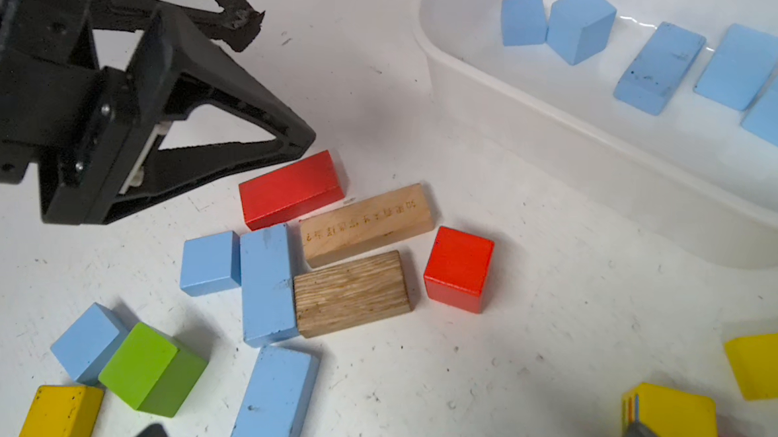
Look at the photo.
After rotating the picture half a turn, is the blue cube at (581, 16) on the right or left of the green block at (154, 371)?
Left
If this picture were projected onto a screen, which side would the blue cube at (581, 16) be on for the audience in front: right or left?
Right
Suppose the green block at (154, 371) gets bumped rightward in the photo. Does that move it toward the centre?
Yes
